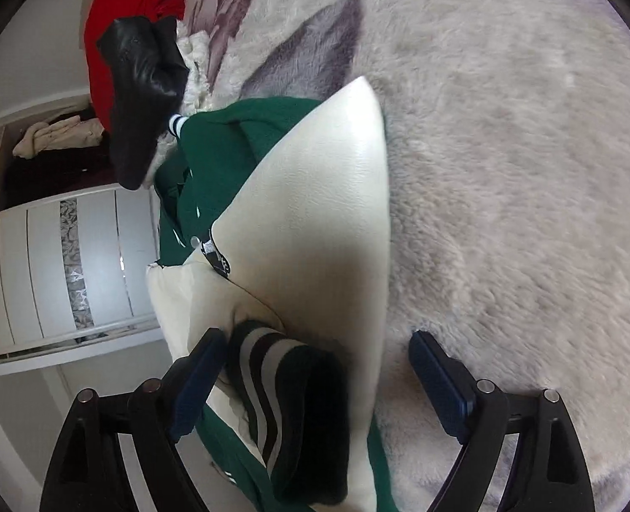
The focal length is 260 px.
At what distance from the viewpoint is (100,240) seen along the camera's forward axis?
1245mm

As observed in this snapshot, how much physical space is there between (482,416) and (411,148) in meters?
0.092

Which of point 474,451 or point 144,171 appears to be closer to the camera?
point 474,451

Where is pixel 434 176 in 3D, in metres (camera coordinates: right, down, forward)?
(0.042, -0.028, 0.082)

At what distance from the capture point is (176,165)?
0.306 m

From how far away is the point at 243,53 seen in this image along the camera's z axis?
16.6cm

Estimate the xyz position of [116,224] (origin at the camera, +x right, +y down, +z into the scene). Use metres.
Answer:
(-1.269, -0.211, 1.291)

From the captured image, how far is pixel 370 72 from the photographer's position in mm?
92

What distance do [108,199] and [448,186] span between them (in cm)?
184.3

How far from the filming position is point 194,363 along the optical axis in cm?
8.3

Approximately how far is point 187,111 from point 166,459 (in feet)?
1.089

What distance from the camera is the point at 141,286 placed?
4.588 ft

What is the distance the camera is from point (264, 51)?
0.146 m

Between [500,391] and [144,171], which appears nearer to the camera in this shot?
[500,391]

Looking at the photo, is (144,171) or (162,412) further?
(144,171)

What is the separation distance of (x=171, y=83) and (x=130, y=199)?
1496 millimetres

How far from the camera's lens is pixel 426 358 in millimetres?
85

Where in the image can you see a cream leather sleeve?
(331,210)
